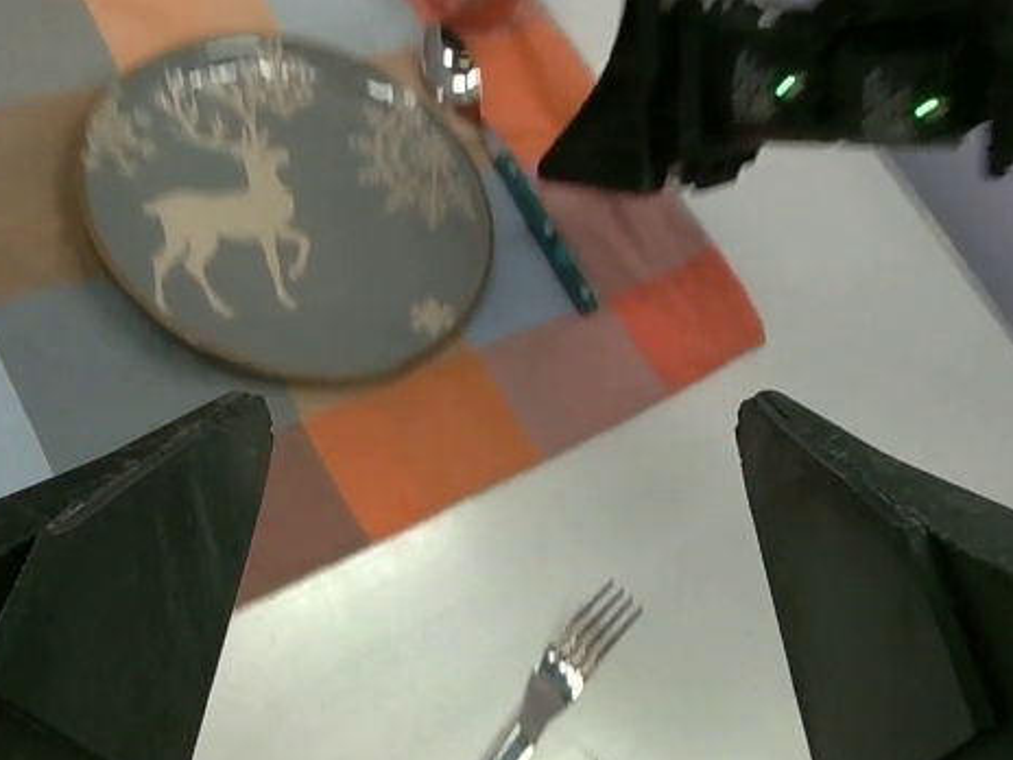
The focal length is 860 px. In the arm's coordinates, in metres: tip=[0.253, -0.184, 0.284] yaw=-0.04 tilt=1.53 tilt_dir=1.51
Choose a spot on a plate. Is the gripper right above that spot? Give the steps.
Plate: pixel (284, 206)
Where the gripper would land: (252, 701)
Gap right in the picture: about -0.031 m (as if seen from straight overhead; perspective puts the point's pixel right of the landing spot)
Gap up in the picture: about 0.236 m
Picture right, in the arm's axes = (cos(yaw), sin(yaw)) = (cos(-0.04), sin(-0.04)) = (0.999, -0.040)
Picture up, in the arm's axes = (-sin(yaw), cos(yaw)) = (0.040, 0.999)
Move = gap right * picture right + gap up * picture up = -0.031 * (0.999, -0.040) + 0.236 * (0.040, 0.999) = (-0.022, 0.237) m
Target = tip + move = (0.253, -0.184) + (-0.022, 0.237) = (0.231, 0.053) m
Distance to move = sqrt((-0.022)^2 + 0.237^2) = 0.238 m
Lined up (within 0.02 m)? 0.238 >= 0.02, so no
